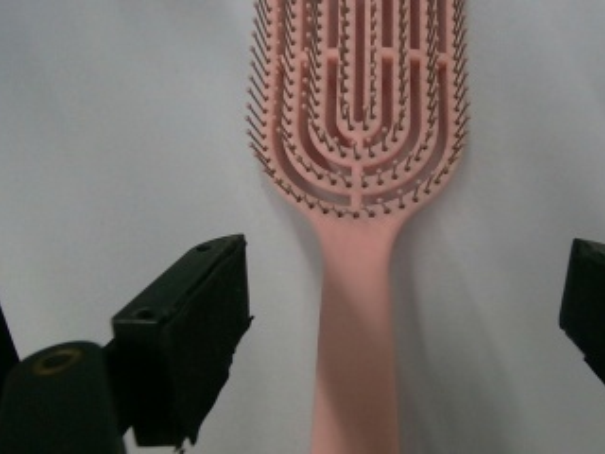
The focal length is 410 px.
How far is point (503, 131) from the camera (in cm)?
14.8
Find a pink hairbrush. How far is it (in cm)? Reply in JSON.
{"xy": [358, 118], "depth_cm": 13.7}
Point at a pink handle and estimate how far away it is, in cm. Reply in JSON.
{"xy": [354, 424], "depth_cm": 11.6}
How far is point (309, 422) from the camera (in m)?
0.14
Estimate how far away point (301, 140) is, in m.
0.14
